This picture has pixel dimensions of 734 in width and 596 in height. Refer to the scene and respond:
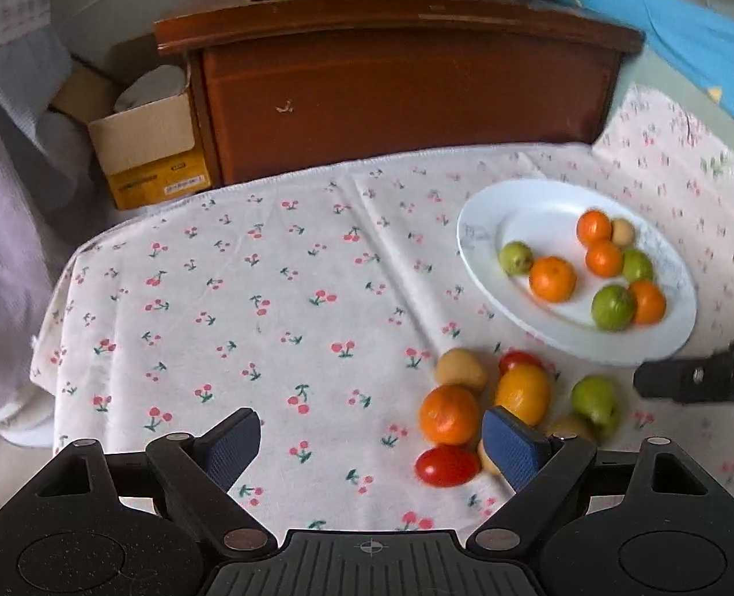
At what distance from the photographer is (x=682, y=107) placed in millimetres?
331

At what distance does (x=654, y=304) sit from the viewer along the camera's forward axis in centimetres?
24.0

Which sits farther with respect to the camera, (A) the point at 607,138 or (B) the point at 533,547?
(A) the point at 607,138

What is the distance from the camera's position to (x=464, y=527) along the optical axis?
0.18 m

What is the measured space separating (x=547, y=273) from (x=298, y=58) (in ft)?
0.82

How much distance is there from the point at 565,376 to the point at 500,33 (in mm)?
306

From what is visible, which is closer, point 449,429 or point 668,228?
point 449,429

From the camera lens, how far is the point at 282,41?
0.953 feet

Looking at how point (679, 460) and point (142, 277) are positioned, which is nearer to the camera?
point (679, 460)

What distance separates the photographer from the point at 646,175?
0.40 m

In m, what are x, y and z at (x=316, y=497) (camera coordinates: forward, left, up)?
(0.190, 0.024, -0.095)

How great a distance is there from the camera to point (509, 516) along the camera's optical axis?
2.58 inches

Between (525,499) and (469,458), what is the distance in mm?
127

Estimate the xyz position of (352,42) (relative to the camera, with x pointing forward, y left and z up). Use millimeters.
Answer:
(307, 13, 209)

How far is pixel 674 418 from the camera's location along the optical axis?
211mm

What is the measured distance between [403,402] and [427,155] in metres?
0.27

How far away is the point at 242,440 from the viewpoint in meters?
0.12

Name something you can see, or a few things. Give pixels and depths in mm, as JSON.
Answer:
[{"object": "brown wooden cabinet", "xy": [401, 86], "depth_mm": 350}, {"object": "yellow-orange fruit", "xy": [522, 394], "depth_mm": 200}, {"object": "white plate", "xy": [535, 212], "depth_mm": 345}, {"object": "red tomato", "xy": [447, 466], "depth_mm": 187}, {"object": "green fruit", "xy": [594, 399], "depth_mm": 203}, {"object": "cardboard box", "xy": [146, 147], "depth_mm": 424}]
